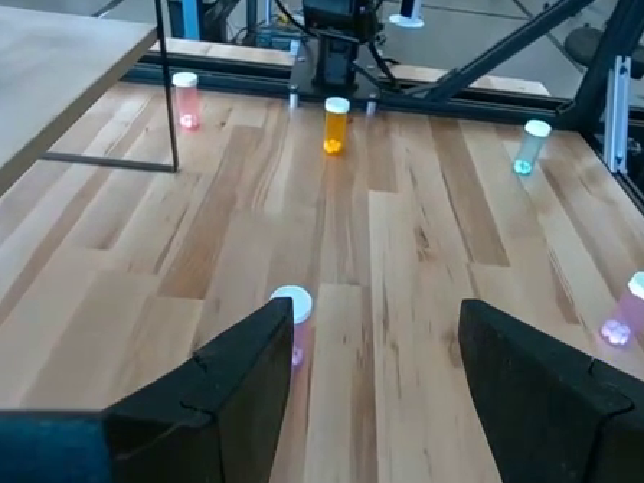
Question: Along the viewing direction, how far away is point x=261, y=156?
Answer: Around 536 mm.

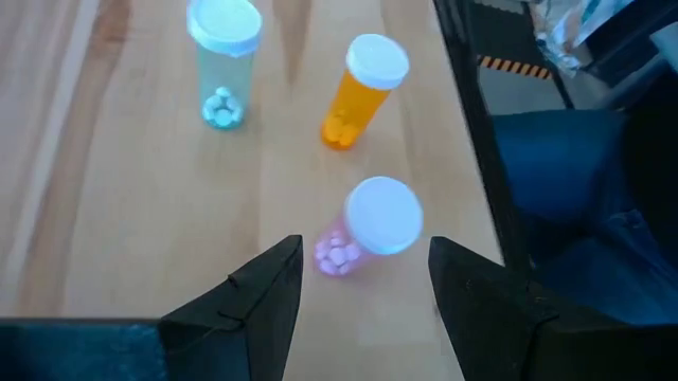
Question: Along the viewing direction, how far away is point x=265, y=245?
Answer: Around 183 mm.

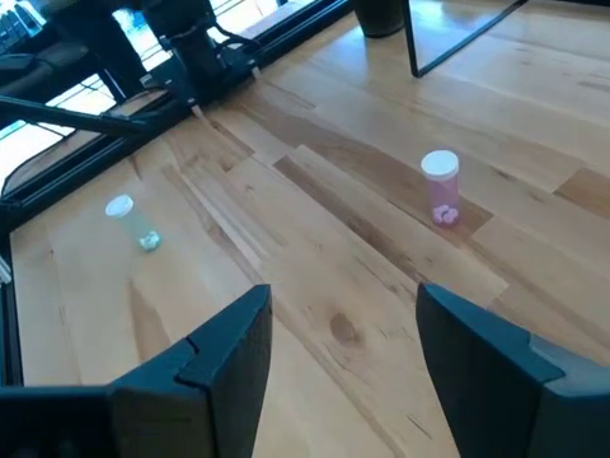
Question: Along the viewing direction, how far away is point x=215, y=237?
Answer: Around 421 mm.

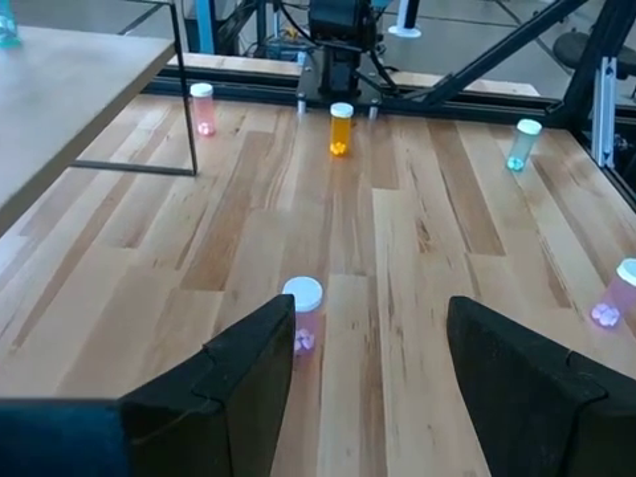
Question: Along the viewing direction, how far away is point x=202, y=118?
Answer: Around 559 mm.

